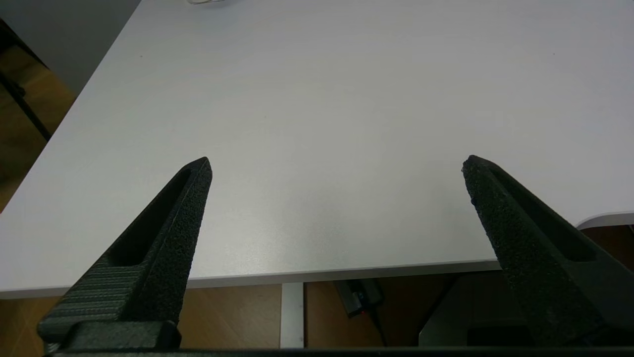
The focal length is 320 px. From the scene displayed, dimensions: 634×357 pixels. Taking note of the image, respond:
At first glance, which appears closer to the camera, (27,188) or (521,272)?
(521,272)

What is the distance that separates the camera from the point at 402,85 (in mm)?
300

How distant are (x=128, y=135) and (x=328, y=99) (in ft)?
0.657

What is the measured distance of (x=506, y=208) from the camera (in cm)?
9.4

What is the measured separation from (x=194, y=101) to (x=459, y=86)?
0.258 meters

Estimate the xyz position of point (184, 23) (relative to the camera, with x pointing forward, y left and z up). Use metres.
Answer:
(0.433, 0.177, 0.208)

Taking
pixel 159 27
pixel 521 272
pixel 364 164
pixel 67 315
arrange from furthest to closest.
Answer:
pixel 159 27 → pixel 364 164 → pixel 521 272 → pixel 67 315

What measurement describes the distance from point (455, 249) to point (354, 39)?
0.823 ft

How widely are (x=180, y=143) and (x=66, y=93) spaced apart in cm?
198.6

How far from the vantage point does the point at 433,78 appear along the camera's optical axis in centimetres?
29.9

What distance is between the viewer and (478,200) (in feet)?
0.375

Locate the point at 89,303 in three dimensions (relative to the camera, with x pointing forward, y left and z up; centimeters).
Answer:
(6.5, 4.6, -2.6)

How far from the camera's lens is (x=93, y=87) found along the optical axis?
1.219 ft

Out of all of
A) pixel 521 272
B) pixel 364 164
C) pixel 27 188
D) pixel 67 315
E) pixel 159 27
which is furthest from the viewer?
pixel 159 27

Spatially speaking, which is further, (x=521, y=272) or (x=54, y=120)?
(x=54, y=120)

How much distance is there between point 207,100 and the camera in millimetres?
327

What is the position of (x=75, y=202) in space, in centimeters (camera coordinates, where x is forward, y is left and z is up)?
(27.3, 20.6, -2.2)

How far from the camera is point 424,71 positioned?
1.003 feet

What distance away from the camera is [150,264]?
75mm

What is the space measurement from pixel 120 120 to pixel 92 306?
0.318 m

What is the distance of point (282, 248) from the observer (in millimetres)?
223

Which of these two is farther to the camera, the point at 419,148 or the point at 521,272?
the point at 419,148

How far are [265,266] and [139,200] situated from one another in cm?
12.8
